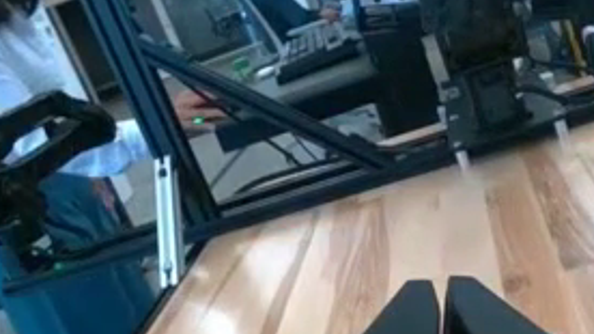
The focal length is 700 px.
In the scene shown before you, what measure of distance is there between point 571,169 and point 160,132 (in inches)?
17.69

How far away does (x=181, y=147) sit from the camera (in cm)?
81.0

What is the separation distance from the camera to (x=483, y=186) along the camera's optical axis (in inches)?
23.50

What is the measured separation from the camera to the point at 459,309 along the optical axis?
0.089 metres

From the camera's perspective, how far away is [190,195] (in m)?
0.819

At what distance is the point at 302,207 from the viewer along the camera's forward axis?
2.413ft

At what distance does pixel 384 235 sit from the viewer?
22.85 inches

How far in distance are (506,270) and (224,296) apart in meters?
0.246

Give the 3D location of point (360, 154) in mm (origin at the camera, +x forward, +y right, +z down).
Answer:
(746, 70, -14)

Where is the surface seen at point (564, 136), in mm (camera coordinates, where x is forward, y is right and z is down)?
(630, 252, -28)

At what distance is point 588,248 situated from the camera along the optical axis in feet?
1.447

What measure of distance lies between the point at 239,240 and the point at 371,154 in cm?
16.5

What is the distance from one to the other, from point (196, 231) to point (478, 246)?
14.45 inches

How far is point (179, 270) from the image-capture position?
2.300 ft

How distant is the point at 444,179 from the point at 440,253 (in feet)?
0.475

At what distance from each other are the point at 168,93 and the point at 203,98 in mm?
44

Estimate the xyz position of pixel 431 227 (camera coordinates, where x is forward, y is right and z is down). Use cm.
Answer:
(56.2, 11.1, 4.9)

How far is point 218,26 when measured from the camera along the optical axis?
4.263 m
